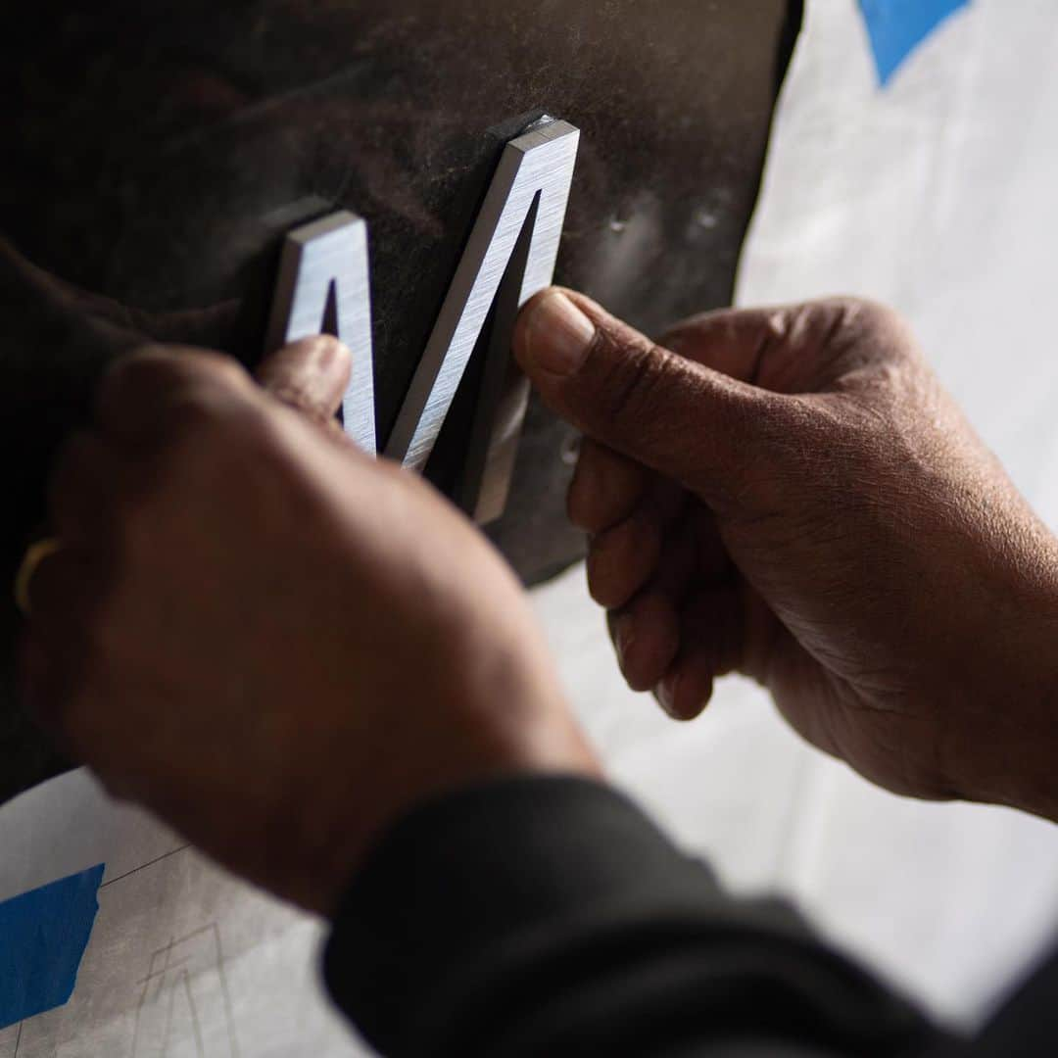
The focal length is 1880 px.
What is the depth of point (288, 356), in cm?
43.0
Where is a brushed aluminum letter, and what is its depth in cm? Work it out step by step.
Position in the image: (471, 305)
Edges: (464, 504), (544, 120)
Span in the image = √((544 − 464)² + (504 − 120)²) = 392 px
Actual span ≈ 10.1 cm
Distance from the camera = focal length × actual span / span in the image = 1880 × 10.1 / 392 = 48.4 cm
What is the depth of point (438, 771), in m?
0.378
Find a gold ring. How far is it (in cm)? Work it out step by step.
Position in the image: (31, 567)
Edges: (16, 604), (48, 537)
Span in the image = √((48 − 16)² + (604 − 537)²) = 74 px
Actual span ≈ 1.6 cm
Distance from the camera = focal length × actual span / span in the image = 1880 × 1.6 / 74 = 40.6 cm
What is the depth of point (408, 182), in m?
0.455
